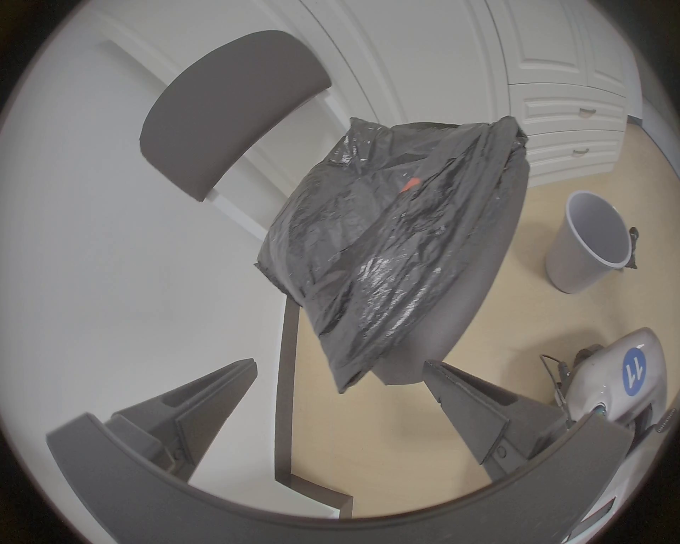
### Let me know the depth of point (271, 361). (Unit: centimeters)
About 65.8 cm from the camera.

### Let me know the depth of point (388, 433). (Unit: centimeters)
About 44.6 cm from the camera.

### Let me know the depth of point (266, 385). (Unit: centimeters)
About 60.0 cm from the camera.

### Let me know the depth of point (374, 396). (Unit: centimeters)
About 52.6 cm from the camera.

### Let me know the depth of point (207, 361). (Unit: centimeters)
About 44.6 cm from the camera.

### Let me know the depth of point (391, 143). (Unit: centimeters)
About 31.1 cm from the camera.

